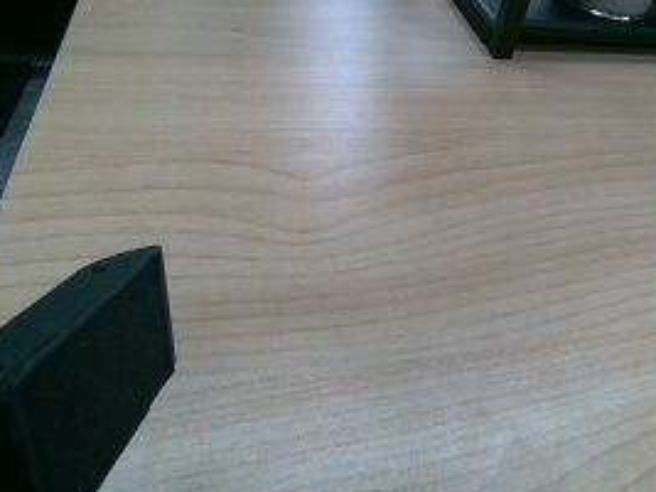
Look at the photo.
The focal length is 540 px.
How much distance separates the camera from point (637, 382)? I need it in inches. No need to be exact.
5 inches.
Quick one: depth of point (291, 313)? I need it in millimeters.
147 millimeters.
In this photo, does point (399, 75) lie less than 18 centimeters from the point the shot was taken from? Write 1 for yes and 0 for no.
0
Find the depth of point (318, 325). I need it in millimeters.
145 millimeters.
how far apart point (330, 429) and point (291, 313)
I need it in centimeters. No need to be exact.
3 centimeters.
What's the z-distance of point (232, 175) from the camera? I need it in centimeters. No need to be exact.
18 centimeters.
